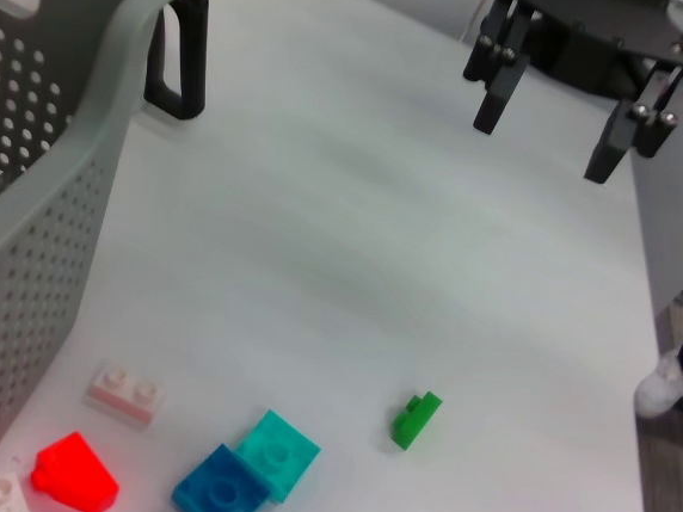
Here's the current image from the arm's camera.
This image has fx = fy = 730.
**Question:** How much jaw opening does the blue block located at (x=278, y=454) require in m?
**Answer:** 0.030 meters

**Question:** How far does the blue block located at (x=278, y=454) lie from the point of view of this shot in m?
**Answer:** 0.343 meters

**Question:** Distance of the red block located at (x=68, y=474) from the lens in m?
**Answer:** 0.297 meters

